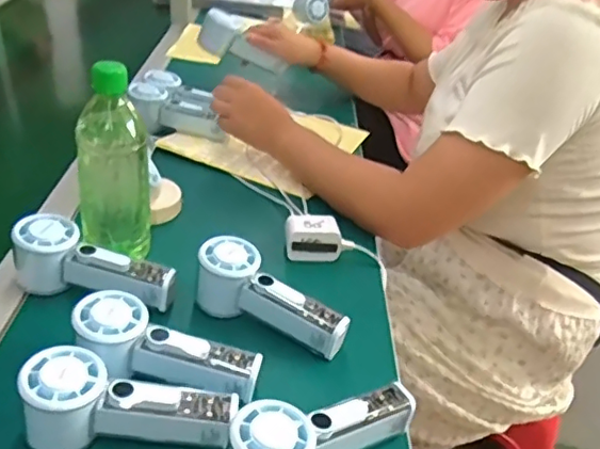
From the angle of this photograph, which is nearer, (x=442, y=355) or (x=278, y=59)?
(x=442, y=355)

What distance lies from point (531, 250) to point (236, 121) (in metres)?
0.411

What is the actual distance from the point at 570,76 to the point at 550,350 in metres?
0.348

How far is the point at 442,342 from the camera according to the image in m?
0.805

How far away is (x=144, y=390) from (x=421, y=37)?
0.992m

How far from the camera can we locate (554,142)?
66.0 cm

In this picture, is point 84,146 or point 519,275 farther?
point 519,275

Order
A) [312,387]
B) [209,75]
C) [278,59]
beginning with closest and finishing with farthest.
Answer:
[312,387] → [278,59] → [209,75]

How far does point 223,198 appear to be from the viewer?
0.794 meters

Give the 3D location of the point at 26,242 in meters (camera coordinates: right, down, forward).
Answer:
(-0.245, 0.016, 0.553)

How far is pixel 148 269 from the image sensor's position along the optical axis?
579 millimetres

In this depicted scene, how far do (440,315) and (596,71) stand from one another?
0.351m

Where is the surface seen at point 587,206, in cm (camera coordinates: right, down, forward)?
(35.6, -2.2, 76.6)

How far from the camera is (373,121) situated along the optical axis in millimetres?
1372

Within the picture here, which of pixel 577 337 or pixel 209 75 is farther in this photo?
pixel 209 75

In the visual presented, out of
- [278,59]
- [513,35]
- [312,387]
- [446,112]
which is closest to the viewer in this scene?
[312,387]

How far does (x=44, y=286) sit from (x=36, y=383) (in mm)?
173

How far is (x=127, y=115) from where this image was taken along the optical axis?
568 millimetres

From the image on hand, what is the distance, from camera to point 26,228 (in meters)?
0.564

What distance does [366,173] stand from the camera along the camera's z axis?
766mm

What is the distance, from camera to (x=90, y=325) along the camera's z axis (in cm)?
47.6

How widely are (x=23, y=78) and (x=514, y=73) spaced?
7.187 ft

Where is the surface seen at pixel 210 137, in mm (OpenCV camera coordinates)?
(-130, -126, 895)
